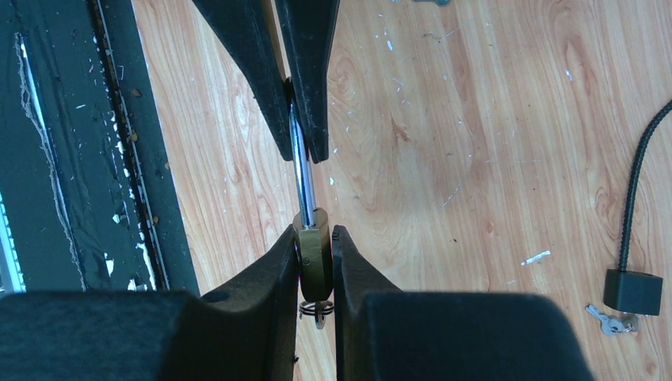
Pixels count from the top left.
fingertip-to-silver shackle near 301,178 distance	0.041m
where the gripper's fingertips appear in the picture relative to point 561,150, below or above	below
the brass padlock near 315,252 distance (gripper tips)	0.035m
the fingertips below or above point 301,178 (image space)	below
